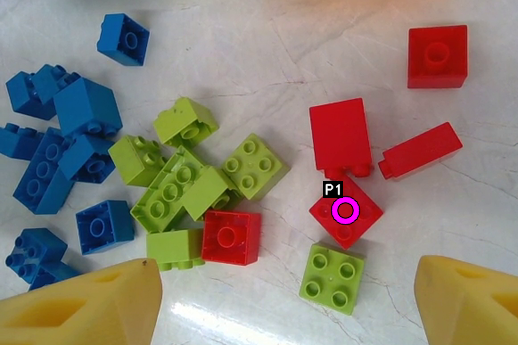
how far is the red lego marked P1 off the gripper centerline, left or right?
Right by 1.4 inches.
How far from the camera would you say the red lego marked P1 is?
8.1 inches.
